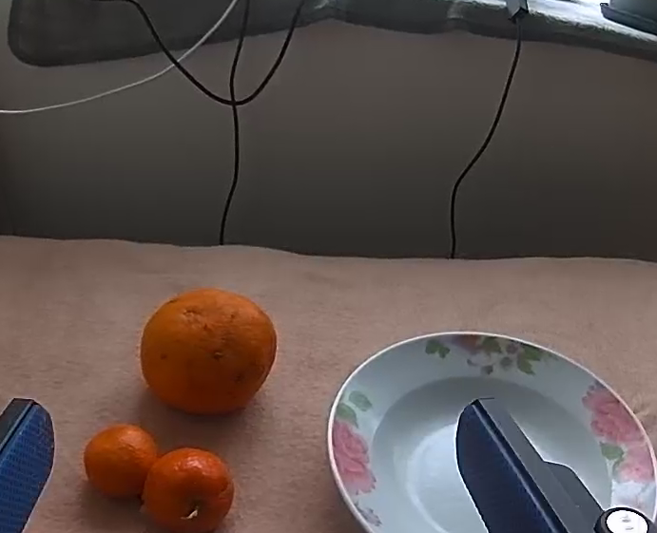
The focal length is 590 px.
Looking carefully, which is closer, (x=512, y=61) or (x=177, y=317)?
(x=177, y=317)

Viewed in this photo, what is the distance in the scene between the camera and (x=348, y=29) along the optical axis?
0.50m

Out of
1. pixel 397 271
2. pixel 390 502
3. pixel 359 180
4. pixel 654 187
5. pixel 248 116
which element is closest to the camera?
pixel 390 502

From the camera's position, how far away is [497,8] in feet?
1.66

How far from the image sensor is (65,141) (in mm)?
526

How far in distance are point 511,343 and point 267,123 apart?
1.014ft

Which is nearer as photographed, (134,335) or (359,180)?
(134,335)

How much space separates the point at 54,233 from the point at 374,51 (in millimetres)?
381

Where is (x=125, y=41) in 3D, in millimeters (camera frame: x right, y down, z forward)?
(-181, -206, 481)

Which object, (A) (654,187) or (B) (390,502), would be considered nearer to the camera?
(B) (390,502)

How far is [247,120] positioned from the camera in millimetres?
529

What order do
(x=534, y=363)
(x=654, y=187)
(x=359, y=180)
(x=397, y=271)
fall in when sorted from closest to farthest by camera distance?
(x=534, y=363) < (x=397, y=271) < (x=359, y=180) < (x=654, y=187)

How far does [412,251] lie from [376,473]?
373 millimetres

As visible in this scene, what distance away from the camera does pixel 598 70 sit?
543 millimetres

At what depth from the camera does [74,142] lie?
527 mm

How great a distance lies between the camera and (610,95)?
0.56 metres

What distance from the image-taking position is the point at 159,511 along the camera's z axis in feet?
0.77

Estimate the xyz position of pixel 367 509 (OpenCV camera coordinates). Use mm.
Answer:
(19, 106, 240)

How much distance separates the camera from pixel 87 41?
0.47 metres

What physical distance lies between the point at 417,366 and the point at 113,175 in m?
0.37

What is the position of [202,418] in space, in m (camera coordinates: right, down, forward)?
(-0.068, 0.084, 0.307)

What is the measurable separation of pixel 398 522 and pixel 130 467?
0.410 ft

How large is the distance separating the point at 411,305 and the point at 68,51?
0.38m
